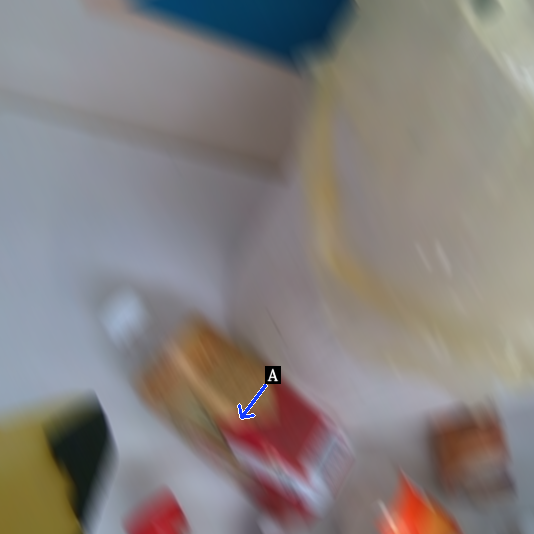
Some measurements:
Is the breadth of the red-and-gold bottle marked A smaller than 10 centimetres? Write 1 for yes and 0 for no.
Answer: 1
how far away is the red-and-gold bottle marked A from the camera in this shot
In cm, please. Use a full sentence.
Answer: Along the camera's viewing axis, the red-and-gold bottle marked A is 28.4 centimetres out.
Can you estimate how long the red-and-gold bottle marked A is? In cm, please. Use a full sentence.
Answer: The longest side of the red-and-gold bottle marked A is approximately 18.0 centimetres.
